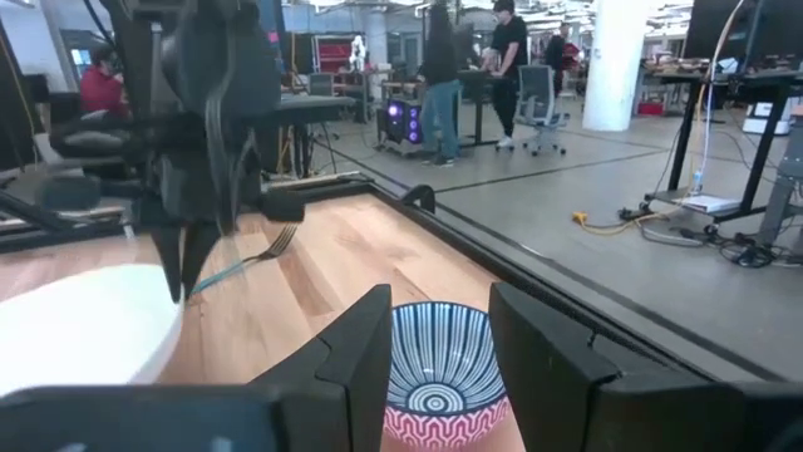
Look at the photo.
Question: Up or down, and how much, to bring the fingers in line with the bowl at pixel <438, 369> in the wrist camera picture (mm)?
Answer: Approximately 163 mm down.

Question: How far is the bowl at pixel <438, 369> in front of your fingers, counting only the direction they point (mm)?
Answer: 166 mm along the approach axis.

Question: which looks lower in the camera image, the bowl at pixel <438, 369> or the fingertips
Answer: In the camera image, the bowl at pixel <438, 369> appears lower than the fingertips.

